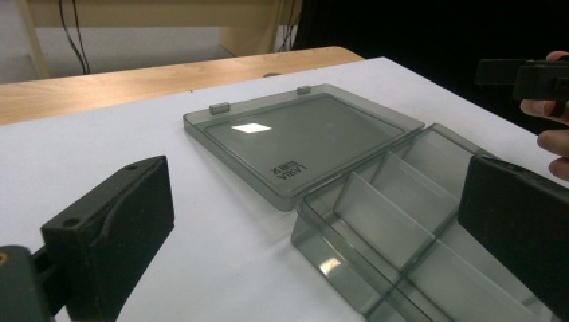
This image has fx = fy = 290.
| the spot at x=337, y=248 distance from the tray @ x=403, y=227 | 0.050 metres |
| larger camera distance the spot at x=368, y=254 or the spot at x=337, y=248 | the spot at x=368, y=254 |
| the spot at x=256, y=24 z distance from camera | 1.627 metres |
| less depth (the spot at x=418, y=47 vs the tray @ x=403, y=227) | the tray @ x=403, y=227 |
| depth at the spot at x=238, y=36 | 1.908 metres |
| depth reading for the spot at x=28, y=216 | 0.167 metres |
